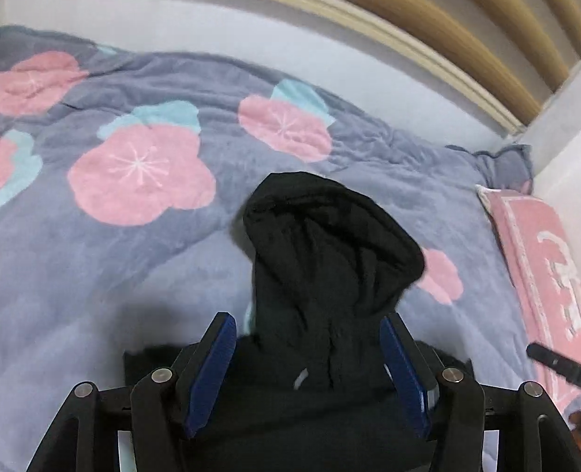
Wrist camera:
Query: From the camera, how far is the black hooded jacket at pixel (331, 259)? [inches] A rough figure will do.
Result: Looks like 16 in.
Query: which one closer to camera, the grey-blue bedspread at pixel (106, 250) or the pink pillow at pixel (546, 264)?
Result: The grey-blue bedspread, it seems.
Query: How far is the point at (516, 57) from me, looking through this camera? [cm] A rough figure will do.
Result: Maybe 54 cm.
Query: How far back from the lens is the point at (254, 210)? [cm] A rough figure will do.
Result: It's about 35 cm away.
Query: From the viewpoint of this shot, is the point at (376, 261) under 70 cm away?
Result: Yes
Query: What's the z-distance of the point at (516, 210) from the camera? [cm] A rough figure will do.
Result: 69 cm from the camera.
